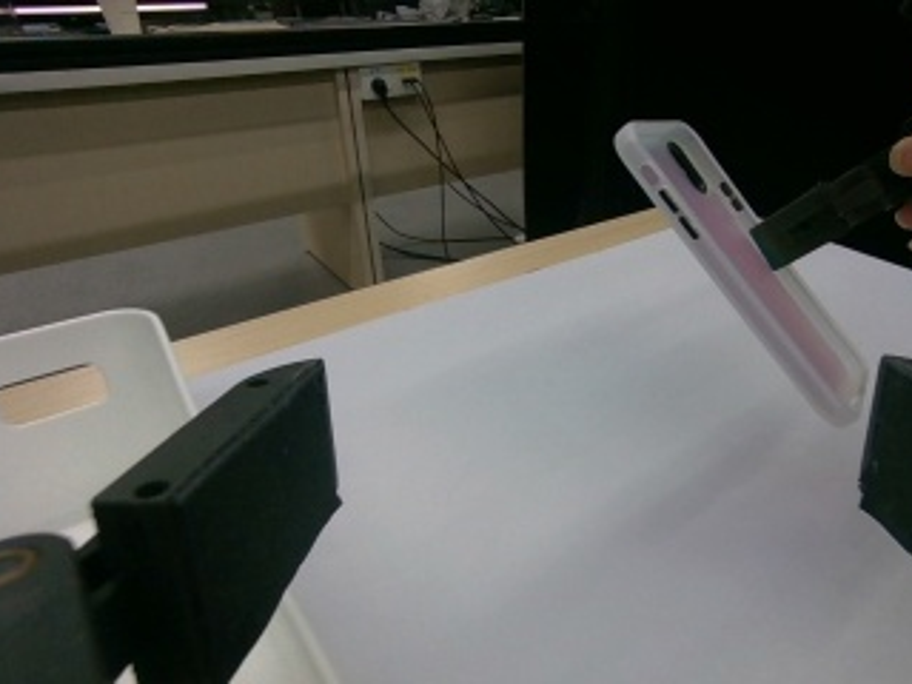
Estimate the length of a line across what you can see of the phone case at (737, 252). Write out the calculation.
Actual size ≈ 14.4 cm
Edges: (639, 121), (858, 413)
Apparent size = √((858 − 639)² + (413 − 121)²) = 365 px
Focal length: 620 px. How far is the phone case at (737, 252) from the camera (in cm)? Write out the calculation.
Distance = focal length × actual size ÷ apparent size = 620 × 14.4 ÷ 365 = 24.5 cm
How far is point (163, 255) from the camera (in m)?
2.220
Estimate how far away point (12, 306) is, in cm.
188.8
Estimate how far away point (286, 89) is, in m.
1.527
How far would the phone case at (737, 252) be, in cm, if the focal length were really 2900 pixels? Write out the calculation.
Distance = focal length × actual size ÷ apparent size = 2900 × 14.4 ÷ 365 = 114.4 cm
